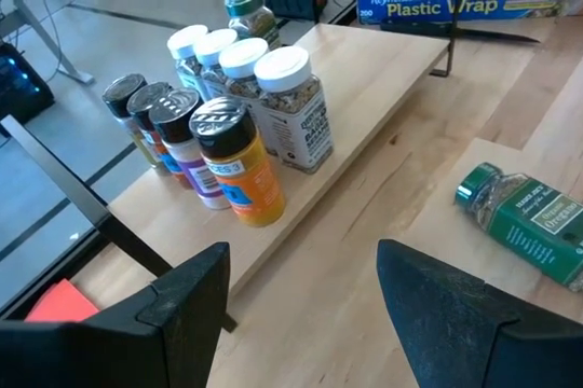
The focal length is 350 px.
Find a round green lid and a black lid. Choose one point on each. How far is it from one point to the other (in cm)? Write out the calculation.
Round green lid: at (485, 170), depth ≈ 28.9 cm
Black lid: at (224, 128), depth ≈ 23.6 cm
Gap in the image plane ≈ 21.2 cm
Depth gap = 28.9 − 23.6 = 5.3 cm
Straight-line distance = √(gap in the image plane² + depth gap²) = √(21.2² + 5.3²) = 21.9 cm
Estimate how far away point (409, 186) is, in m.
0.349
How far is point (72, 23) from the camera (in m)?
3.615
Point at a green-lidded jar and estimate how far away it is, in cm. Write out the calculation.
Position in the image: (554, 231)
Edge pixels: (518, 253), (554, 189)
Size in the image = √((554 − 518)² + (253 − 189)²) = 73 px
Physical size ≈ 5.4 cm
Depth = focal length × physical size ÷ size in the image = 350 × 5.4 ÷ 73 = 25.9 cm
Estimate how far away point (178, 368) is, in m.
0.066
